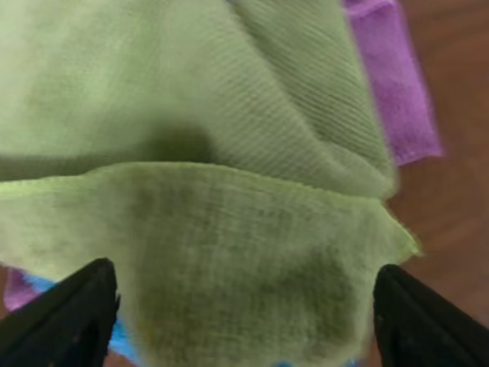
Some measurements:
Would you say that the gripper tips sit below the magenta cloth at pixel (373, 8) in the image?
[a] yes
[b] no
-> [a] yes
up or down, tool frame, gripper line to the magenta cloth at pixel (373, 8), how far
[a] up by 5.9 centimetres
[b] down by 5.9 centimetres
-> [a] up by 5.9 centimetres
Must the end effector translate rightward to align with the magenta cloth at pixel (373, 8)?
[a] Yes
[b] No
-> [a] Yes
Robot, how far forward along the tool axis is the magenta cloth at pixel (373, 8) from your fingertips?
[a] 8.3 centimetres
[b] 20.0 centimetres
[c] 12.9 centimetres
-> [c] 12.9 centimetres
